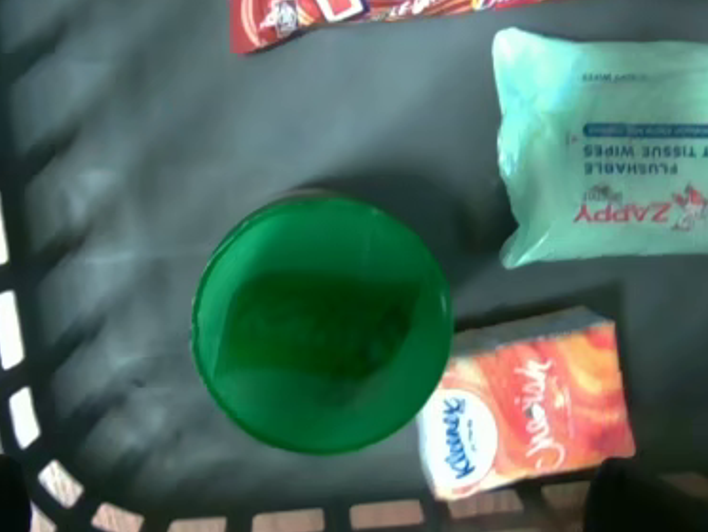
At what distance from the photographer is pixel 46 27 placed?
0.215 meters

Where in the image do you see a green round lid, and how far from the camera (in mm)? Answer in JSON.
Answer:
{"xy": [321, 320], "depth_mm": 156}

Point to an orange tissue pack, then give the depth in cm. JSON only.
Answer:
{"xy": [524, 405], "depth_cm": 22.3}

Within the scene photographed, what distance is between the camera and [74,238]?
0.227m

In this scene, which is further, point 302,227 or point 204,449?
point 204,449

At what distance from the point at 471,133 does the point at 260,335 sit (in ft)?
0.412

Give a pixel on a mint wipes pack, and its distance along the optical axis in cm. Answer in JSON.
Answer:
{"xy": [678, 149], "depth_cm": 22.1}

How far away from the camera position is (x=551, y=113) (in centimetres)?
21.9

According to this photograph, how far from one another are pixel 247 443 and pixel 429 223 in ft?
0.368

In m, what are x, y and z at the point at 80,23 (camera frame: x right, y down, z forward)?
(-0.100, -0.088, 0.217)

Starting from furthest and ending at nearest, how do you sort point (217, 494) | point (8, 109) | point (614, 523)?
point (217, 494)
point (8, 109)
point (614, 523)

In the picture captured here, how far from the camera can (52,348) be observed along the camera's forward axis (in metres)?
0.225

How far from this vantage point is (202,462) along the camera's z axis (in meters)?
0.241

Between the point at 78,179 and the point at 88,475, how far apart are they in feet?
0.375

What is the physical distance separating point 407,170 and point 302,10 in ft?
0.224

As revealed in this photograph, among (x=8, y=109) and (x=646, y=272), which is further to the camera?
(x=646, y=272)

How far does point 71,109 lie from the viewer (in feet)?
0.724

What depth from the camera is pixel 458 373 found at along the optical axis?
0.220m

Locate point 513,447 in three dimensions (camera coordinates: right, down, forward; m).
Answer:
(0.056, 0.065, 0.224)

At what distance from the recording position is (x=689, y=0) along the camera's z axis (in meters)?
0.238
